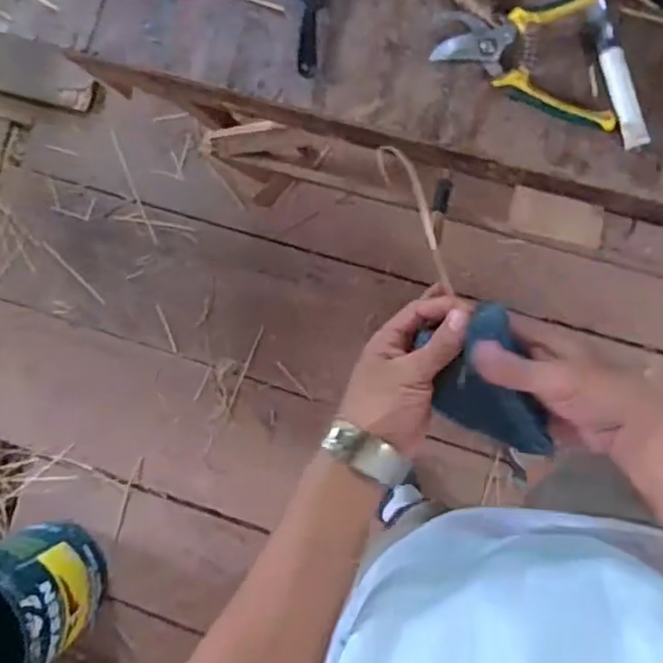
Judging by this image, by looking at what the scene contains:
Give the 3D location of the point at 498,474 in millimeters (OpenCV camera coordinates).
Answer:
(349, 285, 1296)

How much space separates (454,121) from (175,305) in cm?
93.2

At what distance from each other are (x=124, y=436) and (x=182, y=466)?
0.493 ft

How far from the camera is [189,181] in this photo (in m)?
1.36

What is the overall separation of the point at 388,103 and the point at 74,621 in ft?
3.92

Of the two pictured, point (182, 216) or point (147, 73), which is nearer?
point (147, 73)

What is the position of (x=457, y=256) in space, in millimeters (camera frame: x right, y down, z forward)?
(263, -161, 1271)

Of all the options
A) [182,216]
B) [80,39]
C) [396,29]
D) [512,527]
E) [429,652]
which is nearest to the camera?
[429,652]

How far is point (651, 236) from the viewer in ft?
3.83

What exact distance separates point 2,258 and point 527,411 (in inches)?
54.38

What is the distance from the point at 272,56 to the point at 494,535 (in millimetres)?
503

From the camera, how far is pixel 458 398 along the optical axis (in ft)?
1.50

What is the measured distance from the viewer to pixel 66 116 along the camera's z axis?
56.00 inches

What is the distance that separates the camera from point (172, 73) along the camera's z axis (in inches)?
26.13

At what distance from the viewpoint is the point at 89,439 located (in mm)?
1471

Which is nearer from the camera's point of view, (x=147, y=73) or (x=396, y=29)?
(x=396, y=29)

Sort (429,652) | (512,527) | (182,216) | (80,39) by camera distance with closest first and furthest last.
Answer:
(429,652), (512,527), (80,39), (182,216)

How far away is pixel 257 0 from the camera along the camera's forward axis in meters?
0.64

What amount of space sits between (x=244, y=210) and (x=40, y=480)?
77.4 centimetres

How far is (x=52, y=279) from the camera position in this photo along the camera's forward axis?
1.45 meters

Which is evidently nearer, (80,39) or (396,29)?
(396,29)

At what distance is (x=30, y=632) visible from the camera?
1.18 m

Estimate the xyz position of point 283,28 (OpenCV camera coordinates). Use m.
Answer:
(-0.048, -0.315, 0.632)
